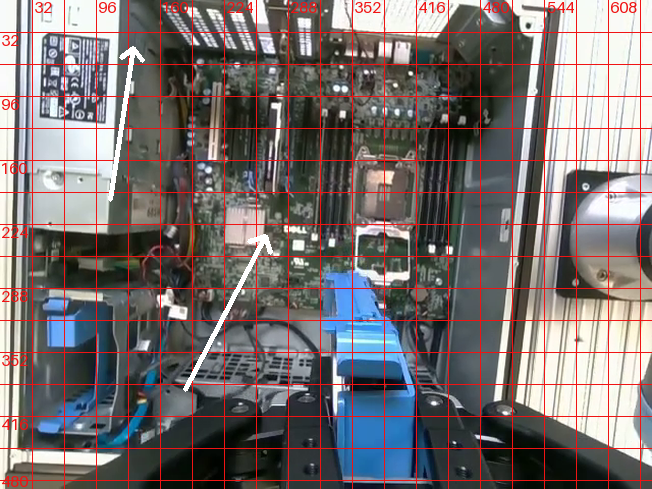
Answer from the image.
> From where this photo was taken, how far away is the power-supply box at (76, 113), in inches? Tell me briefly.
12.4 inches from the camera.
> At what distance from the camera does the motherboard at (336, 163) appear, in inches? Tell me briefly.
Approximately 18.5 inches.
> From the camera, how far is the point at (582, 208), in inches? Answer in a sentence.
The depth is 19.8 inches.
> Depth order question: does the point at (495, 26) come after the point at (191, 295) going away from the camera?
Nope
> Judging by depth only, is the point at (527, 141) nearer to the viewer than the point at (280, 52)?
Yep
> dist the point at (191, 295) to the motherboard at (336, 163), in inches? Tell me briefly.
Roughly 8.9 inches.
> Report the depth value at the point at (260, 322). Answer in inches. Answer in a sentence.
The depth is 18.9 inches.
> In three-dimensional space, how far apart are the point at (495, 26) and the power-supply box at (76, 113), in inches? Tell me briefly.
Around 13.9 inches.
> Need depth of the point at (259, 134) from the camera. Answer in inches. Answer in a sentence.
The depth is 18.3 inches.
